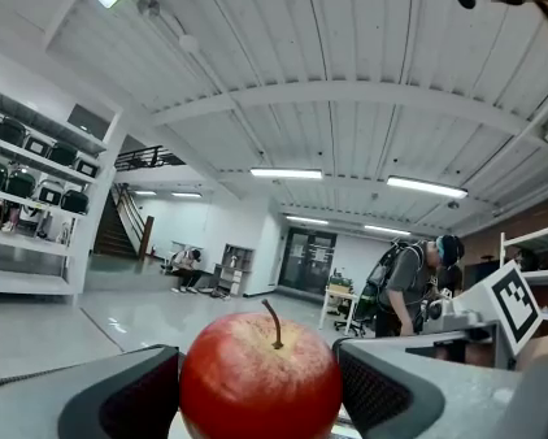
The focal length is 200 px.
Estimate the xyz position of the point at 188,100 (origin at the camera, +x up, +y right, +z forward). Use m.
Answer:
(1.775, -1.201, 2.579)

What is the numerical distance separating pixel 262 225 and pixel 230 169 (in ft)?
5.215

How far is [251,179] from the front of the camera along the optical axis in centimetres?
458.9

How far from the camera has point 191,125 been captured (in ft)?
10.401

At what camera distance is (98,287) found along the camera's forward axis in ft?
7.440

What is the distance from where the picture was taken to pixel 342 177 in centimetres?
387.2

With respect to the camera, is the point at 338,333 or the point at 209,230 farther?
the point at 209,230

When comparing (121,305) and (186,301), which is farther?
(186,301)

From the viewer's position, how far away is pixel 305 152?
3427 millimetres

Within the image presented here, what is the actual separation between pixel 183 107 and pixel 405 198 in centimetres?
447.7

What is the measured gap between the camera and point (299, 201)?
5.499 m

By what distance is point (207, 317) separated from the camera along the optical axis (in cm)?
270.6

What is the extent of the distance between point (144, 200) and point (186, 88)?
4558 millimetres

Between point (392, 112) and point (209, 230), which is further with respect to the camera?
point (209, 230)

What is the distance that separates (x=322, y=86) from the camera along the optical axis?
1972 millimetres

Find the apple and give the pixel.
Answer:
(260,394)

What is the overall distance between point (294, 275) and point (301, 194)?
225.3cm

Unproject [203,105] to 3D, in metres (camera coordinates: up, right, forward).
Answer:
(1.598, -0.945, 2.498)
